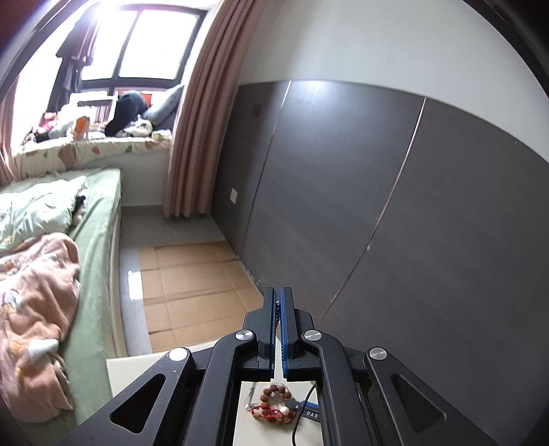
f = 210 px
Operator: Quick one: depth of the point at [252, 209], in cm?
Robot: About 127.1cm.
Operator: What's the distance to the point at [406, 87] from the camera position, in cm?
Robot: About 46.3cm.
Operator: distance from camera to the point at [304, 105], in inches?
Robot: About 33.3in.
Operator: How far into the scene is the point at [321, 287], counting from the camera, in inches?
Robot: About 33.6in.
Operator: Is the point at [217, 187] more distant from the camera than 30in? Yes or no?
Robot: Yes.
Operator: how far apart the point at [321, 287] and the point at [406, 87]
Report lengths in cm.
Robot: About 84.2cm.
